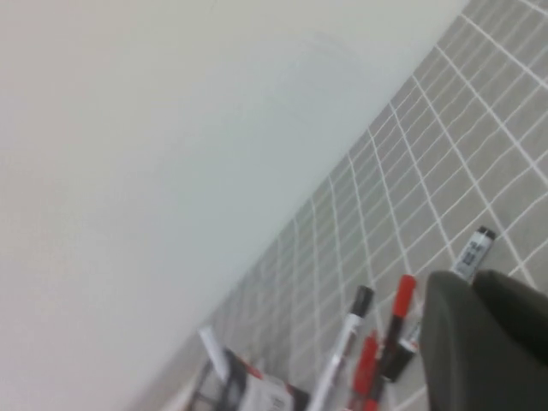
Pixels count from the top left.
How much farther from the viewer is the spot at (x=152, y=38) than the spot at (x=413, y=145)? Estimated 10.5 cm.
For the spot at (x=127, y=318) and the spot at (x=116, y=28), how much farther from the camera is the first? My estimate is 29.3 cm.
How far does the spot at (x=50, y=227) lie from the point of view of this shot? I'd estimate 88.8 cm.
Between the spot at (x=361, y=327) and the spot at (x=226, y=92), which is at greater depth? I'd go with the spot at (x=226, y=92).
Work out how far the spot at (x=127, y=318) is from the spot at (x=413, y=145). Roughly 65.9 cm.
